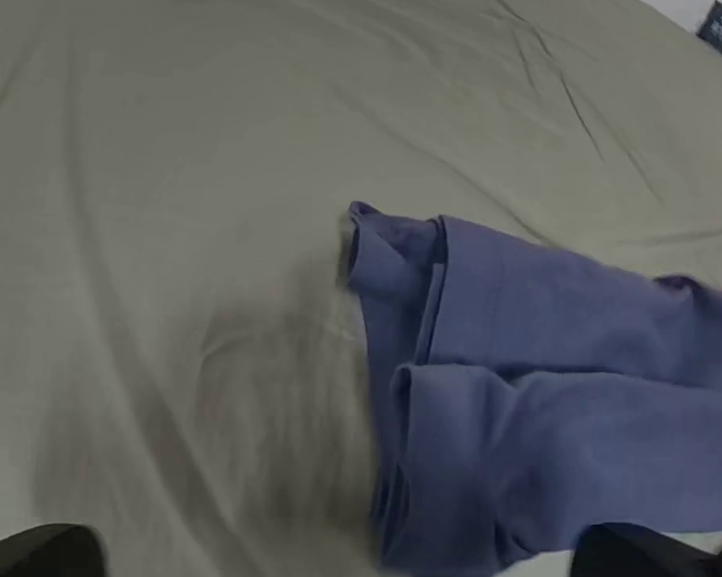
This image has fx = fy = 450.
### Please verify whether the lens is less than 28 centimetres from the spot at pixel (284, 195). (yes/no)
Yes.

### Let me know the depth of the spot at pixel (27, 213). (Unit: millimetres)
149 millimetres or so.

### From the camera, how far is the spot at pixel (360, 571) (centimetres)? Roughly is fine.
Approximately 12 centimetres.

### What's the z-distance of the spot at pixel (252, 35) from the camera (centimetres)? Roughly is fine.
Looks like 24 centimetres.

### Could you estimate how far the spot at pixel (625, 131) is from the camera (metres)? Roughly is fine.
Around 0.30 metres.

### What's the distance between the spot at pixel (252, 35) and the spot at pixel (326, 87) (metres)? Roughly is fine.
I get 0.07 metres.

